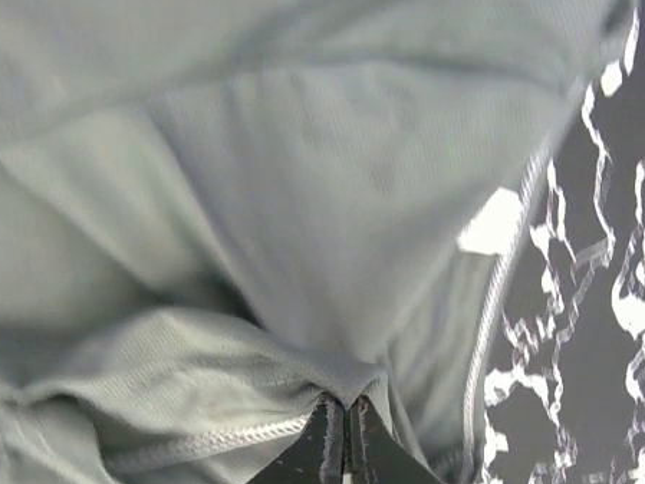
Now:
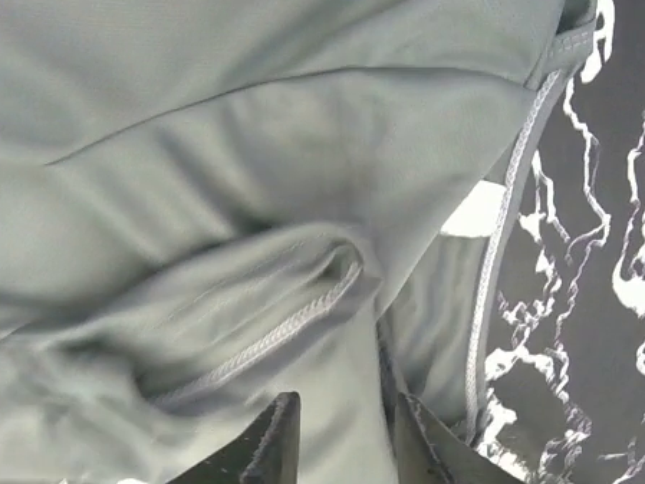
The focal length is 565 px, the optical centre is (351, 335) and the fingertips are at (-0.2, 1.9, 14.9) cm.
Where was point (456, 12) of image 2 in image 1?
out of view
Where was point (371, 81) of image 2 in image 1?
[399, 71]
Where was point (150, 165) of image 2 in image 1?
[136, 155]
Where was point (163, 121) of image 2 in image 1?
[155, 97]
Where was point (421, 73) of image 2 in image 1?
[452, 67]
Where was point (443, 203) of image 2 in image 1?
[456, 215]
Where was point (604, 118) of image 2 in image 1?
[618, 132]
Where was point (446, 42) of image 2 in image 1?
[485, 31]
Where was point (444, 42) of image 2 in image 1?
[483, 31]
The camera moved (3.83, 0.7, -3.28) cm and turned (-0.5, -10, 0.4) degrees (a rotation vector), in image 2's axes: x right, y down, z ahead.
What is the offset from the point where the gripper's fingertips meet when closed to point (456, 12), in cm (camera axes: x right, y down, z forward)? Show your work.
Match in image 1: out of view, so can't triangulate
Depth by eye ≈ 19.8 cm
Right of the camera ≈ 3.7 cm
Down from the camera ≈ -11.5 cm
From the fingertips = (right, down, depth) - fingertips = (3.7, -11.5, 19.8) - (-0.2, 1.9, 14.9) = (3.9, -13.4, 4.9) cm
Would closing now pinch that exact spot? no
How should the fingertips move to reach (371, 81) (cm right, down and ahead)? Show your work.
Match in image 1: (399, 71)
Lens distortion: small
Corrected for the turn = (399, 71) rotated by (0.5, 10, -0.4) degrees = (499, 56)
Shift in x = 499 - 371 = 128 px
Pixels from centre = 499 - 351 = 148 px
Depth = (focal length * move right - pixels from centre * move ahead) / shift = (565 * 3.83 - 148 * (-3.28)) / 128 = (2163.95 - (-485.44)) / 128 = 2649.39 / 128 = 20.7 cm
Right of the camera = (x - centre x) * depth / focal length = (371 - 351) * 20.7 / 565 = 0.7 cm
Down from the camera = (y - centre y) * depth / focal length = (81 - 335) * 20.7 / 565 = -9.3 cm
From the fingertips = (right, down, depth) - fingertips = (0.7, -9.3, 20.7) - (-0.2, 1.9, 14.9) = (0.9, -11.2, 5.8) cm
Would closing now pinch that exact spot? no
